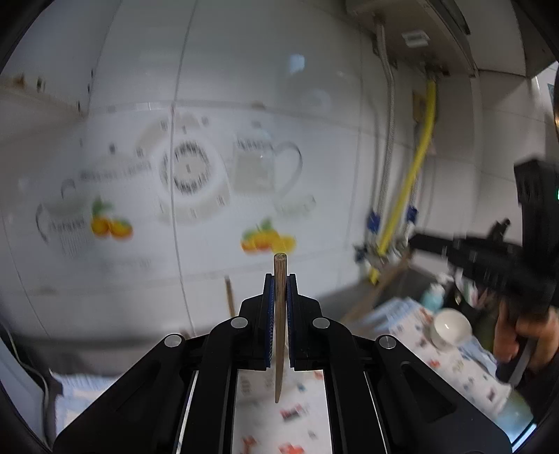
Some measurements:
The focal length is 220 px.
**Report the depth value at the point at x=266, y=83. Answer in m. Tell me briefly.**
The range from the camera to the point at x=266, y=83 is 0.264 m.

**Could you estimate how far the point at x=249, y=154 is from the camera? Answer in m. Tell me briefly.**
The distance from the camera to the point at x=249, y=154 is 0.291 m.

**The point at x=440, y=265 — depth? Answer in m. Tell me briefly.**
In camera coordinates, the point at x=440, y=265 has a depth of 0.525 m.

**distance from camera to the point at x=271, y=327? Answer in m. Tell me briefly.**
From where the picture was taken, the point at x=271, y=327 is about 0.087 m away.

